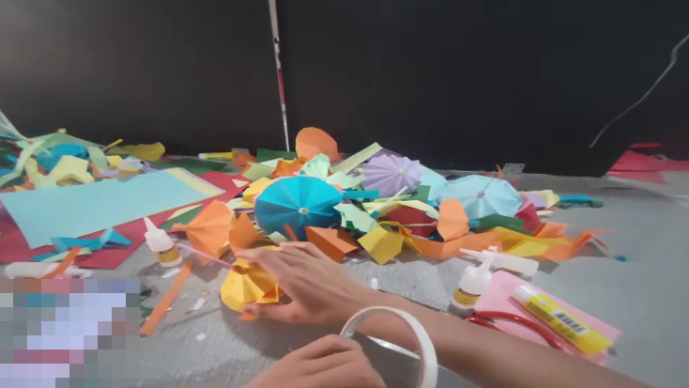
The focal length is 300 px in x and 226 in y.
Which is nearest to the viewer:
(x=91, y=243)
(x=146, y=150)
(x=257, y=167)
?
(x=91, y=243)

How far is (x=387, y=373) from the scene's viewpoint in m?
0.266

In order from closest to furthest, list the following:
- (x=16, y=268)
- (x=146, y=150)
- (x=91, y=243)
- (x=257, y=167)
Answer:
(x=16, y=268), (x=91, y=243), (x=257, y=167), (x=146, y=150)

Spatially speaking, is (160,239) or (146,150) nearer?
(160,239)

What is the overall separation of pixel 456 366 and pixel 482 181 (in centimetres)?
44.4

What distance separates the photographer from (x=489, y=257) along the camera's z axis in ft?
1.446

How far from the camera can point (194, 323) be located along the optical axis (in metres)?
0.311

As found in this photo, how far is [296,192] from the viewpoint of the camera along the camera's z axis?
1.512 ft

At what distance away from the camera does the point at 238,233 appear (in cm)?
41.1

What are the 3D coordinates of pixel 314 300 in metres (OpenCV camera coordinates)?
(-0.028, 0.130, 0.263)

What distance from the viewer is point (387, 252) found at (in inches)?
17.33

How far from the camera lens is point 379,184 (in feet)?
1.875

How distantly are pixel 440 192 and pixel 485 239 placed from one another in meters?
0.162

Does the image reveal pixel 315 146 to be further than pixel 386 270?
Yes

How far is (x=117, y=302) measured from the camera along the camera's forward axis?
0.322 m

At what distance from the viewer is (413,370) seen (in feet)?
0.887

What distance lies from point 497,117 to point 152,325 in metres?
1.844

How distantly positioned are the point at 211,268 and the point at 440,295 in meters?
0.320

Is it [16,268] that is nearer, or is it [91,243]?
[16,268]

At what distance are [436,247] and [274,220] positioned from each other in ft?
0.799

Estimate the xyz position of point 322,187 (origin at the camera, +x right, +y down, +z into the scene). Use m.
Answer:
(-0.034, -0.011, 0.472)

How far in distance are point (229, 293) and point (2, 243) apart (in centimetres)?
42.5

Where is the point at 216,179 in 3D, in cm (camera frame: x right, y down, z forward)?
(-29.7, -4.4, 70.5)
